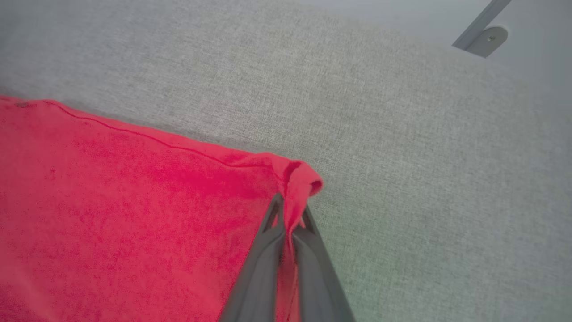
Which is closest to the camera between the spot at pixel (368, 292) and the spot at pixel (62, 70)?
The spot at pixel (368, 292)
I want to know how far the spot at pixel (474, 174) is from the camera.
15.9 centimeters
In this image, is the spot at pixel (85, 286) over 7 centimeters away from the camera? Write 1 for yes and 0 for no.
1
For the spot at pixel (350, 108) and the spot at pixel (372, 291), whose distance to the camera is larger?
The spot at pixel (350, 108)
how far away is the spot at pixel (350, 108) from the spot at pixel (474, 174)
10.3 centimeters
